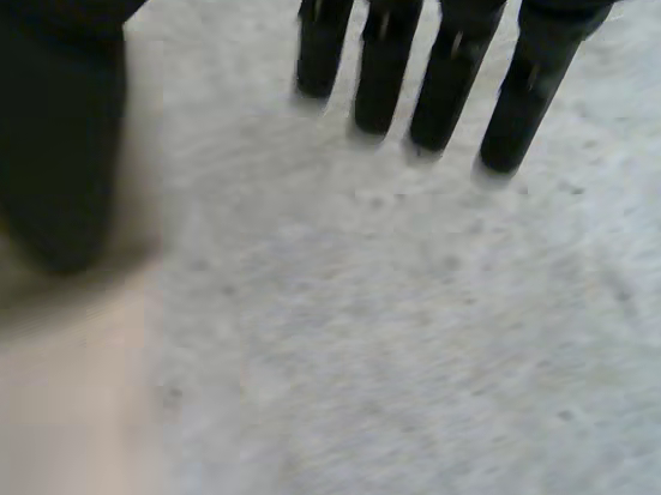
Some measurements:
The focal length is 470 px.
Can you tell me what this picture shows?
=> It is a blurry close view of a black robotic hand, with four fingers at the top and a thicker dark part at the left, over a mottled grey surface beside a pale beige area.
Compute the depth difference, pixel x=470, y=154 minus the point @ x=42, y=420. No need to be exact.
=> Just about 8 centimetres.
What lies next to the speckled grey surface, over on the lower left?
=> A smooth, pale beige area lies next to the speckled grey surface.
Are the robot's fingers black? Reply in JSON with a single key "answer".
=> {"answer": "yes"}
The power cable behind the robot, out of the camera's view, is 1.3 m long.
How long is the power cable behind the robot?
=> The power cable behind the robot is 1.3 m long.
